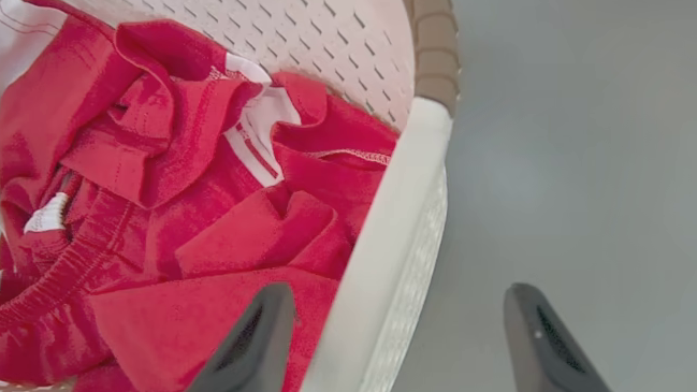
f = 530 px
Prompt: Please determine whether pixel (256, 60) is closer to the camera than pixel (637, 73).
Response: No

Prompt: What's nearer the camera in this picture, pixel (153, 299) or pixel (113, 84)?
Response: pixel (153, 299)

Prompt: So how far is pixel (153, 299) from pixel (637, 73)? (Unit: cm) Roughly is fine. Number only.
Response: 21

